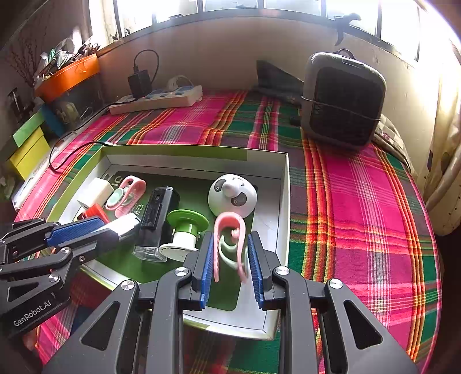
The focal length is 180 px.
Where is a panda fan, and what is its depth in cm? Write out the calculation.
Pixel: (232, 194)
Edge pixels: (208, 193), (257, 198)
Apparent span = sqrt((257 - 208)^2 + (198 - 193)^2) = 49 px
True span: about 4.2 cm
Distance = focal length * true span / apparent span = 180 * 4.2 / 49 = 15.4 cm
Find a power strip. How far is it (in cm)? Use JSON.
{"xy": [156, 99], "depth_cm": 32.7}
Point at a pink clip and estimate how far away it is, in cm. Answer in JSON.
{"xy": [230, 244], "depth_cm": 12.8}
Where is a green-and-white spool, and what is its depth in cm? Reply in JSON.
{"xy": [184, 233], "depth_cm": 12.5}
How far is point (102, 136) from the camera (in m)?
0.295
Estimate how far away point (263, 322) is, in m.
0.100
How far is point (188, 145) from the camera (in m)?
0.171
